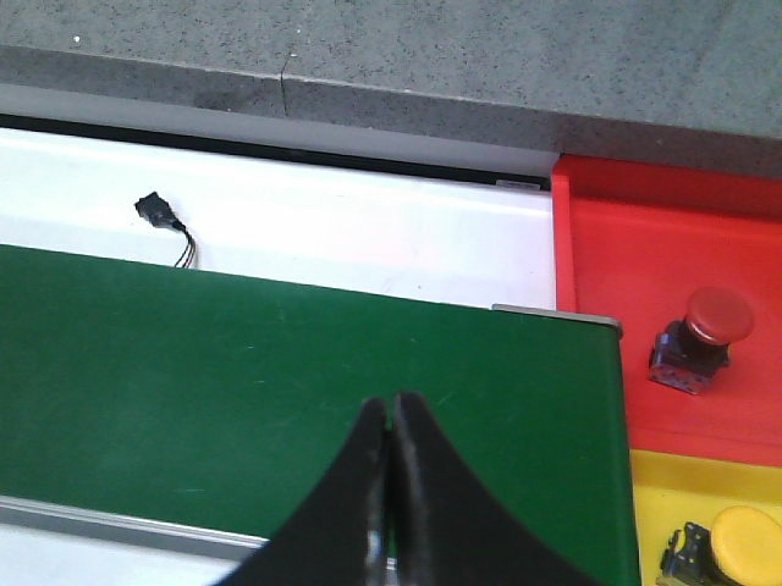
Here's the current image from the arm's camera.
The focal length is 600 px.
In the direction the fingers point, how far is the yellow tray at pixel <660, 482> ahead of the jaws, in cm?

19.8

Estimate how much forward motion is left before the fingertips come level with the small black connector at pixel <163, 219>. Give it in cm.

36.5

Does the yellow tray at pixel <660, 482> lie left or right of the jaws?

right

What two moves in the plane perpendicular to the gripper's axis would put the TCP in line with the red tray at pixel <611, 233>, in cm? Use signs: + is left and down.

-18.0, 6.5

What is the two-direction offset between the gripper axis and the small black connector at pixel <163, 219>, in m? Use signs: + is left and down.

0.178, 0.051

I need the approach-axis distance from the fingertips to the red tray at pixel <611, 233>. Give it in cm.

36.8

